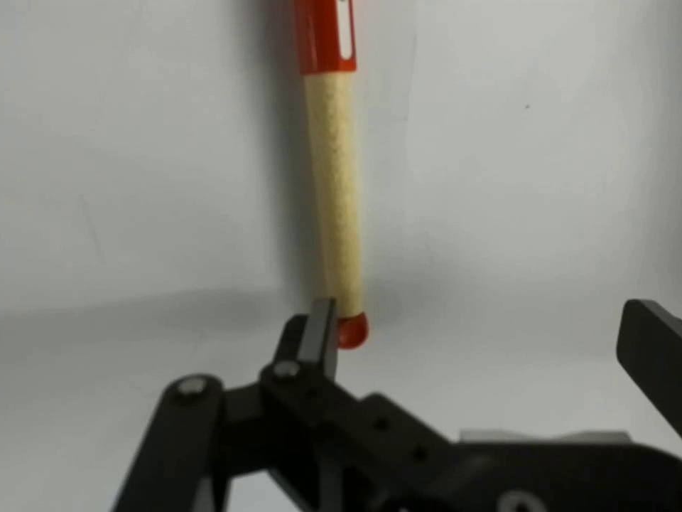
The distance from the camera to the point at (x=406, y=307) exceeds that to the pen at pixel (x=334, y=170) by 0.026 m.
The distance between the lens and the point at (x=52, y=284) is 0.151 m.
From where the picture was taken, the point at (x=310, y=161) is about 0.161 m away.
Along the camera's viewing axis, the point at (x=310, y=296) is 0.170 m out.
